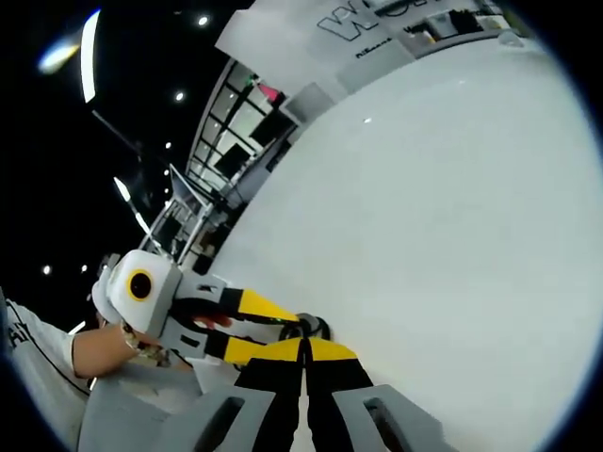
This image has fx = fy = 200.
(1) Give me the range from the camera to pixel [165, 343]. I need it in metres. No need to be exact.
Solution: Roughly 0.12 metres
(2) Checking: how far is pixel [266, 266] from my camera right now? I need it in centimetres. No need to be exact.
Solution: Roughly 29 centimetres
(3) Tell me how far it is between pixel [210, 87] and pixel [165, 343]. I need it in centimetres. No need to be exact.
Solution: Roughly 397 centimetres
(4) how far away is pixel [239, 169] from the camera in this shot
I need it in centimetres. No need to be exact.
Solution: Roughly 252 centimetres
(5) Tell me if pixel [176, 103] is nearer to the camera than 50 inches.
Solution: No
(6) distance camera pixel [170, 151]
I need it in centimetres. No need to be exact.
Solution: Roughly 330 centimetres
